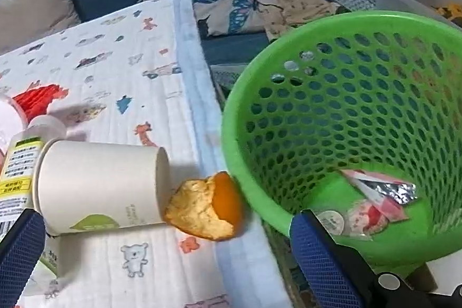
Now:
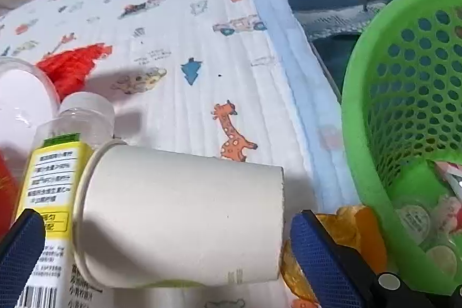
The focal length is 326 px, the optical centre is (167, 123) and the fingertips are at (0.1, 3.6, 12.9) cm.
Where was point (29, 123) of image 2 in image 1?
[5, 140]
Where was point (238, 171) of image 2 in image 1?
[132, 147]
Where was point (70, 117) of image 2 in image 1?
[34, 129]
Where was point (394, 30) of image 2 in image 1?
[276, 61]
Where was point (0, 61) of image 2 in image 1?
out of view
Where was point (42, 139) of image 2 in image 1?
[15, 142]
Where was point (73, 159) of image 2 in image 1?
[36, 151]
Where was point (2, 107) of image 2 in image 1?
out of view
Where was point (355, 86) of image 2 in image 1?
[234, 102]
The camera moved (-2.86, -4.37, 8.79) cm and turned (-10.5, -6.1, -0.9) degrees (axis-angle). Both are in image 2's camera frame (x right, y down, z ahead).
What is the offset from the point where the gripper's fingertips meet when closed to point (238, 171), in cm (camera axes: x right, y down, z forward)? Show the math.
Same point in image 1: (132, 147)
Lens distortion: small
Corrected for the turn = (132, 147) rotated by (10.5, 6.1, 0.9) degrees = (167, 87)
Parallax in y = 87 - 171 = -84 px
Pixels from centre = 87 - 123 = -36 px
Depth = (focal length * move down - pixels from centre * move ahead) / parallax = (326 * (-4.37) - (-36) * 8.79) / (-84) = (-1424.62 - (-316.44)) / (-84) = -1108.18 / (-84) = 13.2 cm
Right of the camera = (x - centre x) * depth / focal length = (238 - 167) * 13.2 / 326 = 2.9 cm
Down from the camera = (y - centre y) * depth / focal length = (171 - 123) * 13.2 / 326 = 1.9 cm
From the fingertips = (right, down, depth) - fingertips = (2.9, 1.9, 13.2) - (0.1, 3.6, 12.9) = (2.8, -1.7, 0.3) cm
Is that point where the fingertips would close? maybe
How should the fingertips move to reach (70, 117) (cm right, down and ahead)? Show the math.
Same point in image 1: (34, 129)
Lens distortion: small
Corrected for the turn = (34, 129) rotated by (10.5, 6.1, 0.9) degrees = (72, 68)
Parallax in y = 68 - 117 = -49 px
Pixels from centre = 68 - 123 = -55 px
Depth = (focal length * move down - pixels from centre * move ahead) / parallax = (326 * (-4.37) - (-55) * 8.79) / (-49) = (-1424.62 - (-483.45)) / (-49) = -941.17 / (-49) = 19.2 cm
Right of the camera ~ -5.9 cm
Down from the camera ~ -0.4 cm
From the fingertips = (right, down, depth) - fingertips = (-5.9, -0.4, 19.2) - (0.1, 3.6, 12.9) = (-6.0, -4.0, 6.3) cm
Is that point where the fingertips would close? no
